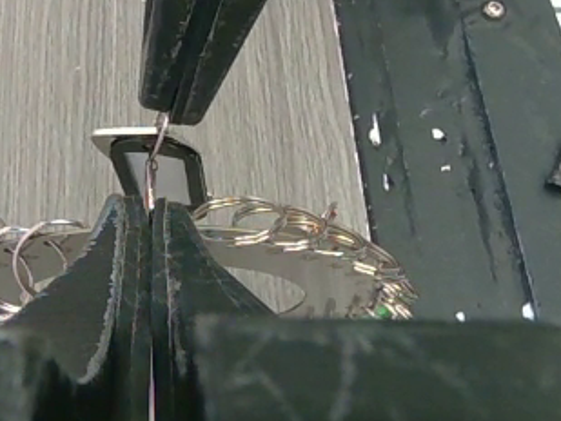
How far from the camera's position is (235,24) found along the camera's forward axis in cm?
12.5

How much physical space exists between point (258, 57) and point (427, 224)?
114 mm

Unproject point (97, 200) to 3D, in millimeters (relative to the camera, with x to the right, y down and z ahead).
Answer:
(-86, -4, 327)

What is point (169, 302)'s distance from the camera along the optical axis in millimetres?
91

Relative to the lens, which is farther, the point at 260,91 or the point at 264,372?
the point at 260,91

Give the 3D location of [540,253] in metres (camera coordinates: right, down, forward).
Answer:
(0.107, 0.017, 0.322)

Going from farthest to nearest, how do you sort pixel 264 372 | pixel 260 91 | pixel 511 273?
1. pixel 260 91
2. pixel 511 273
3. pixel 264 372

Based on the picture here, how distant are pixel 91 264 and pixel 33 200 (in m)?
0.240

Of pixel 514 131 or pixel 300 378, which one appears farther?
pixel 514 131

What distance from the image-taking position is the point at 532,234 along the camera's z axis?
1.065 feet

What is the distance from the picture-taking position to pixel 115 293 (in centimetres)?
9.3

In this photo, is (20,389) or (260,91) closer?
(20,389)

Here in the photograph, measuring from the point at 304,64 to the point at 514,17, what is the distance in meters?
0.105

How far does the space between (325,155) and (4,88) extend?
0.543 ft

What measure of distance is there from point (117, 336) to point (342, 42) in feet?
0.984

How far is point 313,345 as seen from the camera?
36 millimetres

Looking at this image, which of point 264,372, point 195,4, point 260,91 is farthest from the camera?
point 260,91

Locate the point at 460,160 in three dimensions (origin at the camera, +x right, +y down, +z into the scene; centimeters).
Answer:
(8.0, -2.3, 33.8)

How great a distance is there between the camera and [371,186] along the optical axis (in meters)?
0.333

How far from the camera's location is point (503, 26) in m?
0.360

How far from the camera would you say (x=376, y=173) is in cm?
33.5

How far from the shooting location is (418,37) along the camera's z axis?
1.180 ft

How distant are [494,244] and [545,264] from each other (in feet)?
0.068
